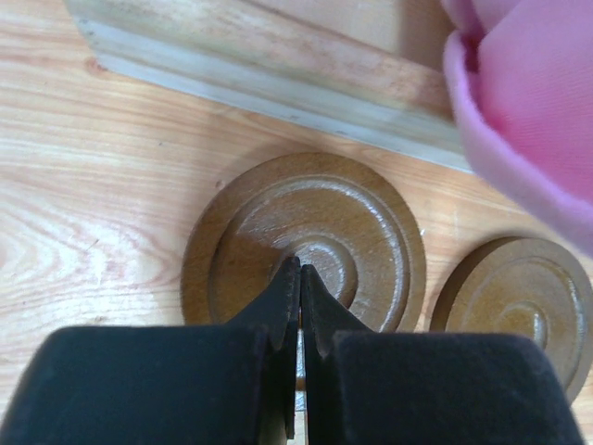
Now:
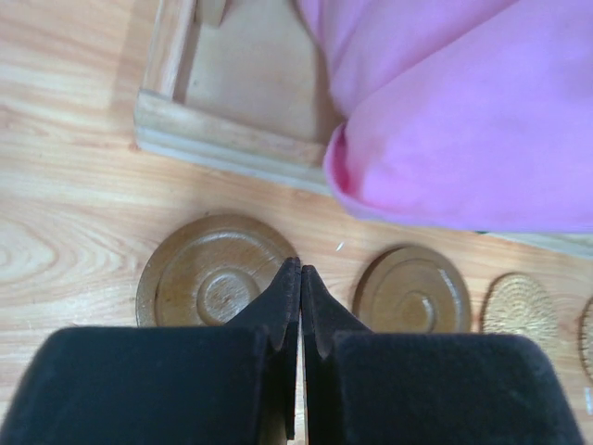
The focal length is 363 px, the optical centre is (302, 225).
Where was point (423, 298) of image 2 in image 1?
[533, 314]
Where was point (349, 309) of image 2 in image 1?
[427, 326]
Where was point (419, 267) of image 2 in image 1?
[533, 268]
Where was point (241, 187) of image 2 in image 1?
[275, 140]
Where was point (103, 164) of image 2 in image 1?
[41, 95]
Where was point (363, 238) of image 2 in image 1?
[455, 223]
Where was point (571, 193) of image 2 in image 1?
out of view
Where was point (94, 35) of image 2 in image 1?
out of view
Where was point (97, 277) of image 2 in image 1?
[42, 285]
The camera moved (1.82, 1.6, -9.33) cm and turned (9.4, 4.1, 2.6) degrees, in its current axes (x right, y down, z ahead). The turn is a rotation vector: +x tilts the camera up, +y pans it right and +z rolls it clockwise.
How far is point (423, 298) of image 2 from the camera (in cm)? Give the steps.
Match in image 1: (533, 314)
Lens distortion: small
With the camera's turn undone = (533, 314) rotated by (-9.4, -4.1, -2.6) degrees = (514, 365)
Shift in x = 514 - 423 = 91 px
Pixels from centre = 514 - 302 = 212 px
Depth = (focal length * move right - pixels from centre * move ahead) / shift = (363 * 1.82 - 212 * (-9.33)) / 91 = (660.66 - (-1977.96)) / 91 = 2638.62 / 91 = 29.0 cm
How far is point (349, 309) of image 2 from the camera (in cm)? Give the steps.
Match in image 1: (427, 326)
Lens distortion: small
With the camera's turn undone = (427, 326) rotated by (-9.4, -4.1, -2.6) degrees = (411, 385)
Shift in y = 385 - 309 = 76 px
Pixels from centre = 385 - 225 = 160 px
Depth = (focal length * move down - pixels from centre * move ahead) / shift = (363 * 1.6 - 160 * (-9.33)) / 76 = (580.8 - (-1492.8)) / 76 = 2073.6 / 76 = 27.3 cm
